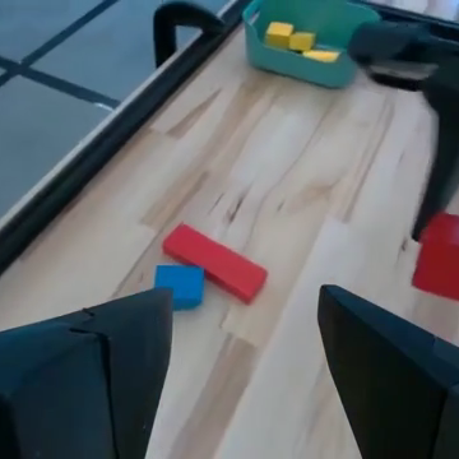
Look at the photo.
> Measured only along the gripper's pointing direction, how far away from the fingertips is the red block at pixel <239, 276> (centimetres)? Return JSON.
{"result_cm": 21}
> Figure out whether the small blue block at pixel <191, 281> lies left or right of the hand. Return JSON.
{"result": "left"}
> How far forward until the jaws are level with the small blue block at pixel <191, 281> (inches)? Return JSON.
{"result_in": 8}
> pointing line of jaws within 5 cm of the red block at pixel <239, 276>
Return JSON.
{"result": false}
